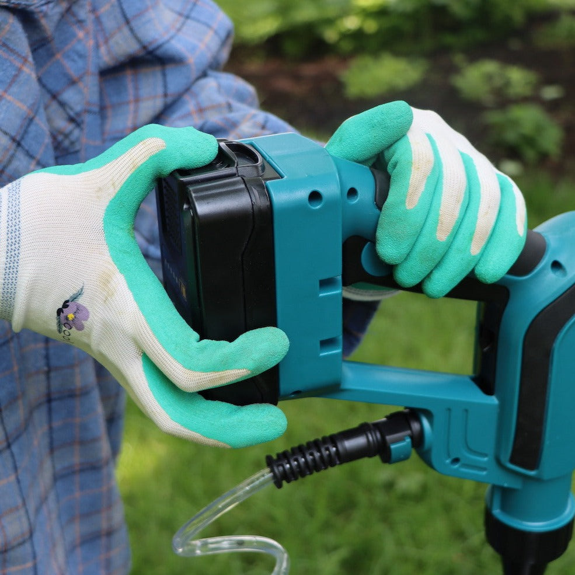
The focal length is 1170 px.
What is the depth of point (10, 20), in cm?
56.7
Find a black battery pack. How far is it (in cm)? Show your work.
Position in the image: (221, 255)
Edges: (219, 143), (240, 404)
Span in the image = √((240 - 219)² + (404 - 143)²) = 262 px
Actual span ≈ 11.8 cm
Distance from the camera = focal length · actual span / span in the image = 1170 · 11.8 / 262 = 52.7 cm
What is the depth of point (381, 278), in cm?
57.0
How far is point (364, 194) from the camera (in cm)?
54.7
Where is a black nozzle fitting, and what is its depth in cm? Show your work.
Position in the image: (349, 446)
Edges: (270, 470), (421, 427)
Span in the image = √((421 - 270)² + (470 - 427)²) = 157 px
Actual span ≈ 8.1 cm
Distance from the camera = focal length · actual span / span in the image = 1170 · 8.1 / 157 = 60.4 cm
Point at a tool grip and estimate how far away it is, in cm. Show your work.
Position in the image: (384, 272)
Edges: (344, 246), (530, 272)
Span in the image = √((530 - 344)² + (272 - 246)²) = 188 px
Actual span ≈ 9.1 cm
Distance from the camera = focal length · actual span / span in the image = 1170 · 9.1 / 188 = 56.6 cm
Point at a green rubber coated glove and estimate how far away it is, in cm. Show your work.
Position in the image: (435, 198)
Edges: (366, 112), (498, 278)
Span in the image = √((498 - 366)² + (278 - 112)²) = 212 px
Actual span ≈ 10.0 cm
Distance from the camera = focal length · actual span / span in the image = 1170 · 10.0 / 212 = 55.2 cm
